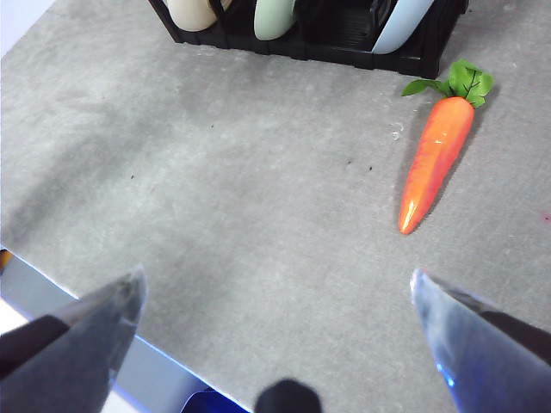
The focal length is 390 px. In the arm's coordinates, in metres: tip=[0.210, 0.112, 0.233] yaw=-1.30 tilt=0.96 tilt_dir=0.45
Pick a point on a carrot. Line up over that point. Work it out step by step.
Carrot: pixel (463, 90)
Going straight down, the gripper lands at: (348, 380)
Error right in the picture ≈ 0.139 m
Error up in the picture ≈ 0.254 m
Picture right, in the arm's axes = (cos(yaw), sin(yaw)) = (cos(-1.30), sin(-1.30)) = (0.267, -0.964)
Picture up, in the arm's axes = (-sin(yaw), cos(yaw)) = (0.964, 0.267)
Move = error right × picture right + error up × picture up = 0.139 × (0.267, -0.964) + 0.254 × (0.964, 0.267) = (0.282, -0.066) m
New position = tip + move = (0.210, 0.112) + (0.282, -0.066) = (0.492, 0.046) m
Distance to move = √(0.282² + (-0.066)²) = 0.290 m
Lined up to begin with (within 0.02 m)? 0.290 ≥ 0.02, so no
